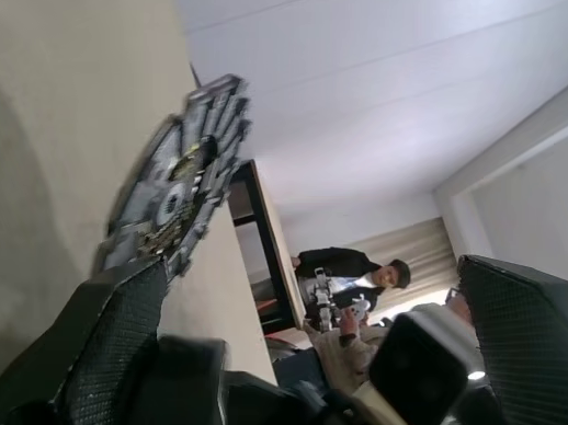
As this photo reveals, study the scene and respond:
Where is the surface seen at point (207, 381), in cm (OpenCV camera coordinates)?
(-1.3, 3.0, 7.3)

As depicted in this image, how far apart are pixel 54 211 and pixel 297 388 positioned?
0.447 ft

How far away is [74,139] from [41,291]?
8.8 centimetres

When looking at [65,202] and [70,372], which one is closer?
[70,372]

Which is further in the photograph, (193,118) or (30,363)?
(193,118)

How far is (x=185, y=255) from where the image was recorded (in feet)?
0.531

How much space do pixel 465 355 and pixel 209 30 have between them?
2.741 ft

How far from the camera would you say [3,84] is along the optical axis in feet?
0.514

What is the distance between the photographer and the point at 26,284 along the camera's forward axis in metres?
0.135

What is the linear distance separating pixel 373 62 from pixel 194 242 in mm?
1052

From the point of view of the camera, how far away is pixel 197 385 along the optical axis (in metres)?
0.072

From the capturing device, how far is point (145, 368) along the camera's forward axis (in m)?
0.081

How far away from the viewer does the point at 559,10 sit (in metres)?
1.123

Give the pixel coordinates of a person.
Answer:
(344, 280)

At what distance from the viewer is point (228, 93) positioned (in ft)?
0.374

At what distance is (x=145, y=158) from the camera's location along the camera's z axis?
0.084m

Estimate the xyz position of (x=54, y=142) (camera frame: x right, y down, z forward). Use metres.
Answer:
(-0.099, -0.030, 0.181)

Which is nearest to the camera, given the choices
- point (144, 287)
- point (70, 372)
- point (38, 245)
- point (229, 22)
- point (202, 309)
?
point (70, 372)
